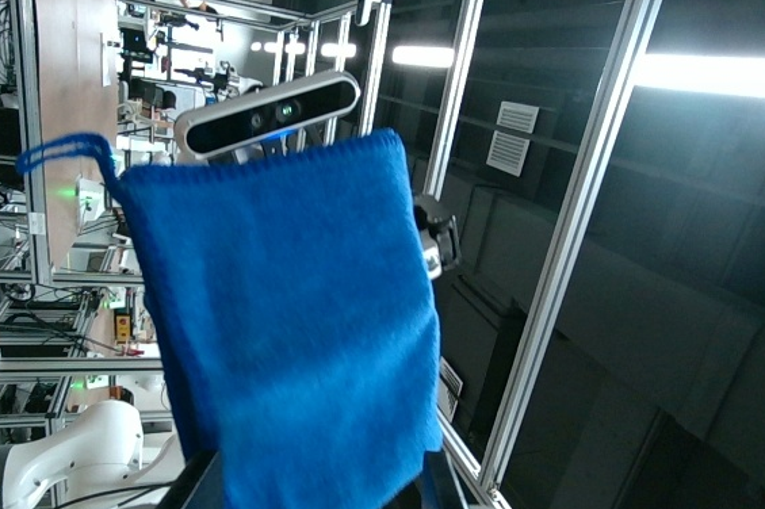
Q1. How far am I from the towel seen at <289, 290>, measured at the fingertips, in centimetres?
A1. 6.5 cm in a straight line.

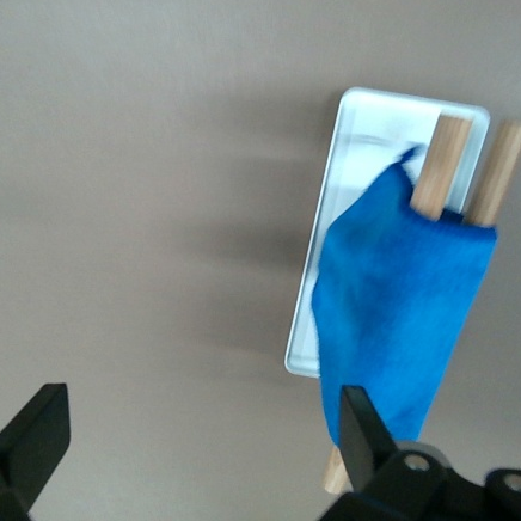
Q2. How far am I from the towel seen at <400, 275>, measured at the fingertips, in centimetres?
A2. 12.9 cm in a straight line.

